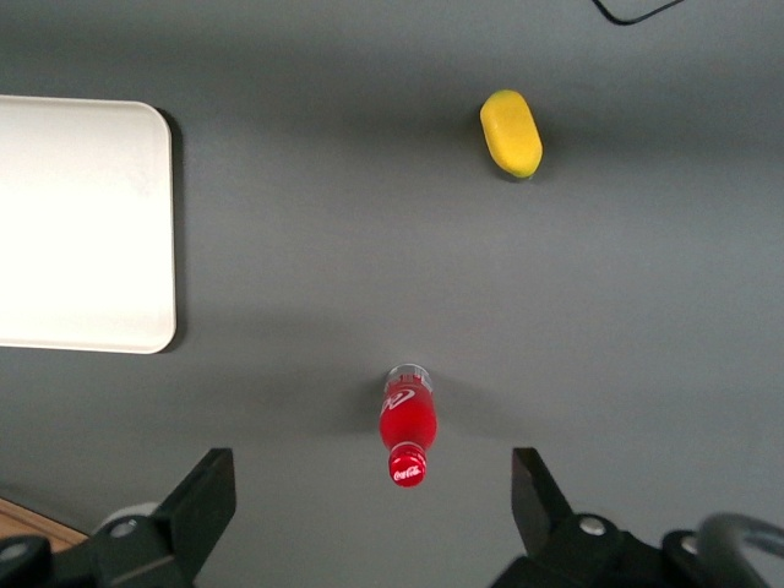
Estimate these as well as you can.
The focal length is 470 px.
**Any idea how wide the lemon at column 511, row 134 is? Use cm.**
4.8cm

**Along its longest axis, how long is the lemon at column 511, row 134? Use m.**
0.085m

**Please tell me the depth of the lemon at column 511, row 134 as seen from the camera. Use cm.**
44.2cm

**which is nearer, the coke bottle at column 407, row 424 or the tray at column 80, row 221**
the coke bottle

